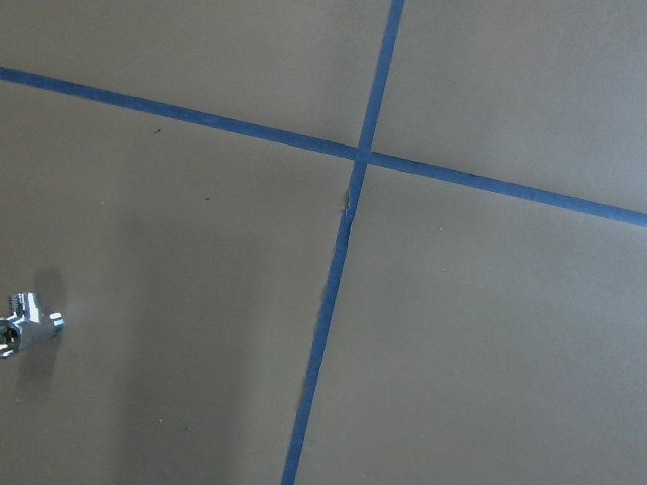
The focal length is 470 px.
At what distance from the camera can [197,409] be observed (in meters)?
0.37

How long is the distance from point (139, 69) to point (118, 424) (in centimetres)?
28.3

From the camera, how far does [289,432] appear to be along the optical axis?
37.3cm

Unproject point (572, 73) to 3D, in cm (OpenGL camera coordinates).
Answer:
(20.3, 13.8, -38.3)

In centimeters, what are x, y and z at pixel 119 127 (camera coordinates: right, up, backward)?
(-16.2, 9.0, -37.1)

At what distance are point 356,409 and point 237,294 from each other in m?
0.13

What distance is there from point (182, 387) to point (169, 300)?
70mm

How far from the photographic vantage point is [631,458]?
0.38 meters

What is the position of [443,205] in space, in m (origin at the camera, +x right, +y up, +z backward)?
(0.096, 0.029, -0.379)

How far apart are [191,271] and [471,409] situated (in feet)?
0.82

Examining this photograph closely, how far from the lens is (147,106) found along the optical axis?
37.2cm

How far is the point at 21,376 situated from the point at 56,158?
0.572 feet

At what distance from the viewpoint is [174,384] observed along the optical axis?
371 millimetres

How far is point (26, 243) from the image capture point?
367 mm

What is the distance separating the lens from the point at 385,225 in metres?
0.38

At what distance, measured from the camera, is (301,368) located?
0.37m

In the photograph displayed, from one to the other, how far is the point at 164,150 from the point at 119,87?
6.1 cm

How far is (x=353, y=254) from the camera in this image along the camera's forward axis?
376mm
